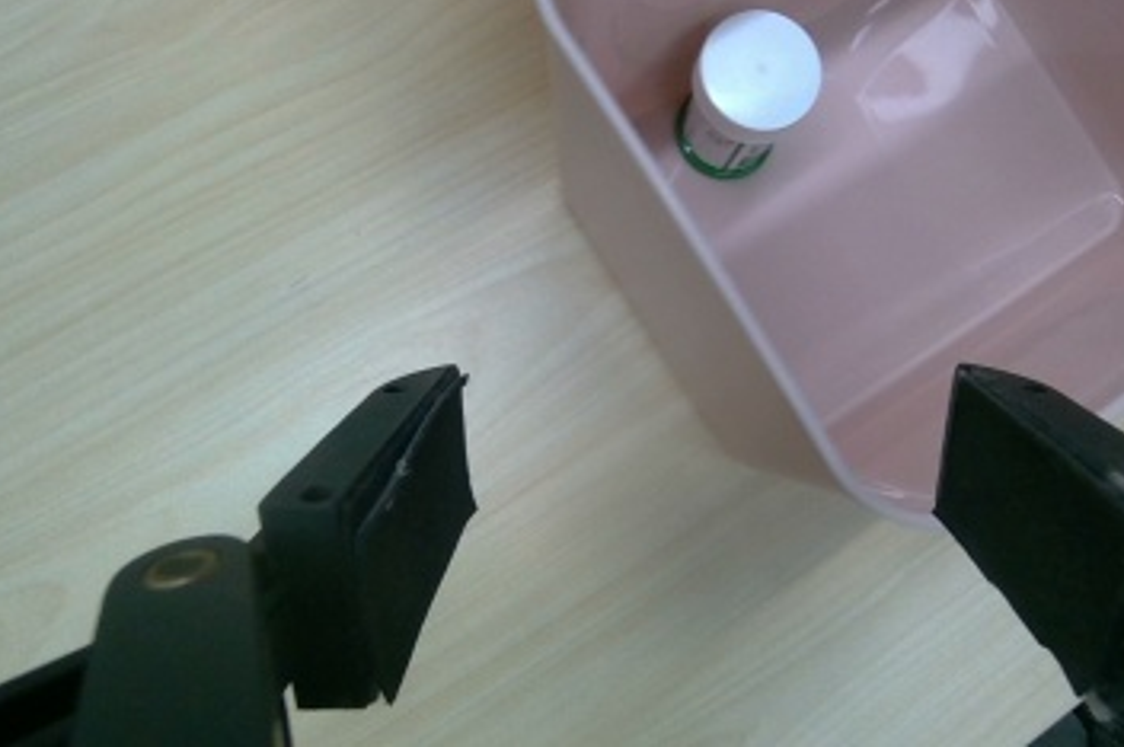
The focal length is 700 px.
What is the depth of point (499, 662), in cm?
25.5
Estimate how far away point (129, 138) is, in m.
0.249
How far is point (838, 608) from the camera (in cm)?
27.0
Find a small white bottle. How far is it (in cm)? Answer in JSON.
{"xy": [761, 65], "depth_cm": 22.1}
